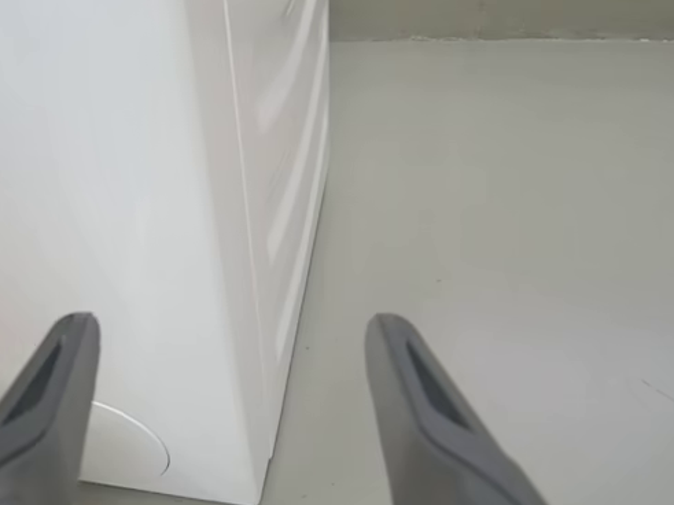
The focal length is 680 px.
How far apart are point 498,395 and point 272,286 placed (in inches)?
8.38

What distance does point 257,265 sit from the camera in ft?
1.106

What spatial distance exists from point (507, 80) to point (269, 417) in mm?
559

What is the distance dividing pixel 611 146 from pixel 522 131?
0.085m

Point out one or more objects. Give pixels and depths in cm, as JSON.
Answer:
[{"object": "washing machine", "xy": [47, 76], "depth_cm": 21.7}]

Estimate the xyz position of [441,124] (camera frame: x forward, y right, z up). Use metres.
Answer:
(0.761, 0.110, 0.142)

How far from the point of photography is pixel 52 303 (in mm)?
302

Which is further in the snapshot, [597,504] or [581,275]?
[581,275]

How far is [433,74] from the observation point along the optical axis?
837 mm

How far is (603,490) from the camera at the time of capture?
0.464m

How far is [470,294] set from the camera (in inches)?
23.07

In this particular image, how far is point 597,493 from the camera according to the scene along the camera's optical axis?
0.463 m

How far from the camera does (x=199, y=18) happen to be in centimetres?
21.4

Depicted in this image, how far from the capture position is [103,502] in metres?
0.443

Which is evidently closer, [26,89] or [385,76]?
[26,89]

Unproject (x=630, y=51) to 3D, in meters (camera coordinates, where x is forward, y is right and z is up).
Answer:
(0.860, 0.343, 0.241)

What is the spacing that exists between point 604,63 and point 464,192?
0.299 meters

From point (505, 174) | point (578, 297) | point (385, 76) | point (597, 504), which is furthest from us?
point (385, 76)
